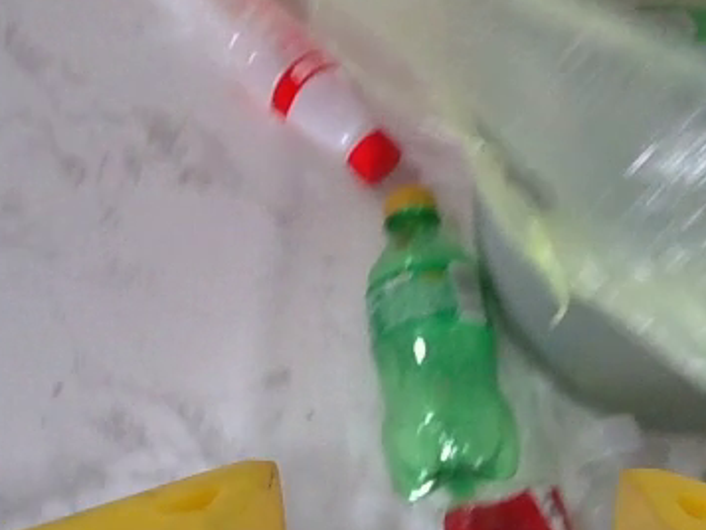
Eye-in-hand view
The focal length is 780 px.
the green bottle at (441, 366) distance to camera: 36 cm
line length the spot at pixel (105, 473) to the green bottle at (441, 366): 18 cm
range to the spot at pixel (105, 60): 52 cm
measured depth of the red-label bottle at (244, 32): 45 cm
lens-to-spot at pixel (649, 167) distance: 14 cm
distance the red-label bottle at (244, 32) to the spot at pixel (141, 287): 16 cm
